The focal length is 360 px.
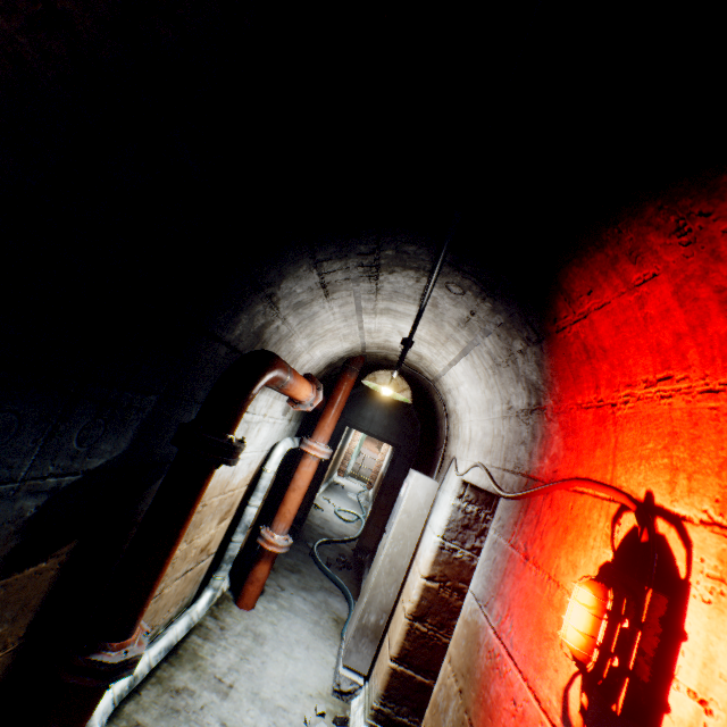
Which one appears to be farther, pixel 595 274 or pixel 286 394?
pixel 286 394

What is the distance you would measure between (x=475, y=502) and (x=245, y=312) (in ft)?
8.01

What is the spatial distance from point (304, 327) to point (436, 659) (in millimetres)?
2789

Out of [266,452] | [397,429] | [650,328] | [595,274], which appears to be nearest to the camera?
[650,328]

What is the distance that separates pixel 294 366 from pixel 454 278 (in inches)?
66.4

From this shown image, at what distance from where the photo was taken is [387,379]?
3035 millimetres

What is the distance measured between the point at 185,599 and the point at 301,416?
6.76ft

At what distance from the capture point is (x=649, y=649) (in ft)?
2.71

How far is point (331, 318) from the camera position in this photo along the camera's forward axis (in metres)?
2.79

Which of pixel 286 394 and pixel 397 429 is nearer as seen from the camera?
pixel 286 394

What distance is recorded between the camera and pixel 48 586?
54.2 inches

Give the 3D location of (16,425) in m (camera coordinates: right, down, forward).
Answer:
(-0.95, 0.17, 1.00)

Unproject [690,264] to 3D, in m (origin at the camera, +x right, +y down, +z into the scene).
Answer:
(0.79, -0.24, 0.88)

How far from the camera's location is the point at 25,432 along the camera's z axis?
3.38 ft

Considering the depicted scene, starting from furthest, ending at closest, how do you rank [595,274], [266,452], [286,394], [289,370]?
1. [266,452]
2. [286,394]
3. [289,370]
4. [595,274]

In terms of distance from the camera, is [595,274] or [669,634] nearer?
[669,634]

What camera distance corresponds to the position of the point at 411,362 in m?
4.11

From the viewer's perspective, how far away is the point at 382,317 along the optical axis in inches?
116

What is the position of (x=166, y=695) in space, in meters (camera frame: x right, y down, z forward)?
(-1.33, 2.25, 2.46)

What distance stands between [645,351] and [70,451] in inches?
72.9

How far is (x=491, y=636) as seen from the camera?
61.3 inches

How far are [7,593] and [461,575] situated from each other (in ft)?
9.30

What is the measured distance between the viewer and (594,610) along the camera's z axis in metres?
0.89
